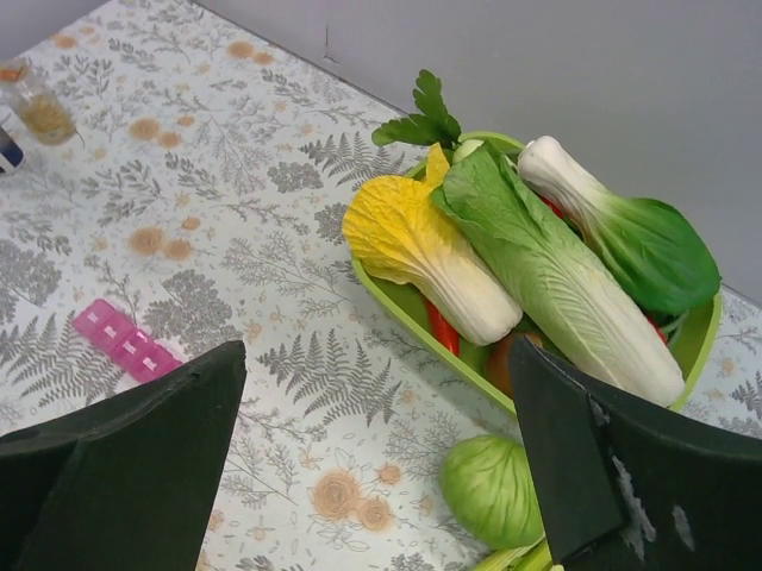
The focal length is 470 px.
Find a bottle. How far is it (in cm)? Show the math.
Position in the image: (27, 95)
Edges: (17, 115), (50, 90)
Apparent span = sqrt((50 - 17)**2 + (115 - 90)**2) = 41 px
Real span ~ 5.1 cm
Distance = focal length * real span / apparent span = 470 * 5.1 / 41 = 58.5 cm
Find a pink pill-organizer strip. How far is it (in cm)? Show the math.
Position in the image: (110, 330)
Edges: (112, 360), (138, 328)
Apparent span = sqrt((138 - 112)**2 + (360 - 328)**2) = 41 px
Real span ~ 4.0 cm
Distance = focal length * real span / apparent span = 470 * 4.0 / 41 = 45.9 cm
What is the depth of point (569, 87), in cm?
52.6
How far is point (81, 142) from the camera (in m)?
0.613
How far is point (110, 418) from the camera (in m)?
0.085
